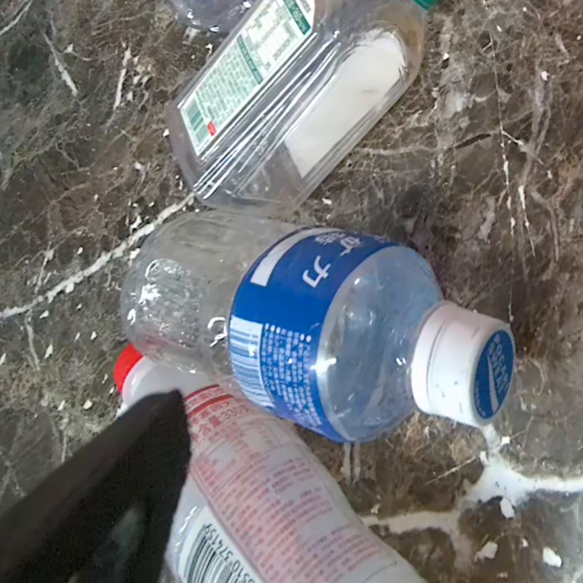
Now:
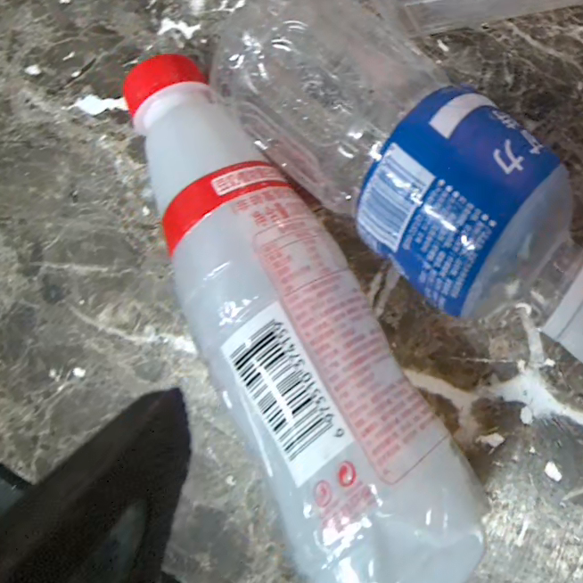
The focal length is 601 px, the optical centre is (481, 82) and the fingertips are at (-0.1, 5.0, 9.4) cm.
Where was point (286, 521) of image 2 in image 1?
out of view
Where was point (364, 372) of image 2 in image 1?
[289, 537]
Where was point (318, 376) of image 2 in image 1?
[245, 560]
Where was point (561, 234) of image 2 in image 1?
[416, 311]
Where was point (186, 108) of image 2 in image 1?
[149, 373]
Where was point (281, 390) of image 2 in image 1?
out of view
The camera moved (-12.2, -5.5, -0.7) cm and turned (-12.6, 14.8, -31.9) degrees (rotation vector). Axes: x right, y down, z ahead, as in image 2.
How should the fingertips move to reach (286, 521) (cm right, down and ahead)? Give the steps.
In image 1: out of view, so can't triangulate
Depth ~ 17.5 cm
Right of the camera ~ -5.7 cm
Down from the camera ~ 12.0 cm
Offset = (right, down, depth) - fingertips = (-5.7, 12.0, 17.5) - (-0.1, 5.0, 9.4) = (-5.6, 7.0, 8.1) cm
Between the fingers? no
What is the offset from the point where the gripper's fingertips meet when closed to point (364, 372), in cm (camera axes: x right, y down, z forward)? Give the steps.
In image 1: (289, 537)
Lens distortion: small
With the camera's turn undone = (289, 537) rotated by (12.6, -14.8, 31.9) degrees = (-60, 205)
Parallax in x = -60 - 364 = -424 px
Pixels from centre = -60 - 481 = -541 px
Depth = (focal length * move right - pixels from centre * move ahead) / parallax = (601 * (-12.2) - (-541) * (-0.7)) / (-424) = (-7332.2 - 378.7) / (-424) = -7710.9 / (-424) = 18.2 cm
Right of the camera ~ -3.6 cm
Down from the camera ~ 8.2 cm
Offset = (right, down, depth) - fingertips = (-3.6, 8.2, 18.2) - (-0.1, 5.0, 9.4) = (-3.5, 3.2, 8.8) cm
Between the fingers? no
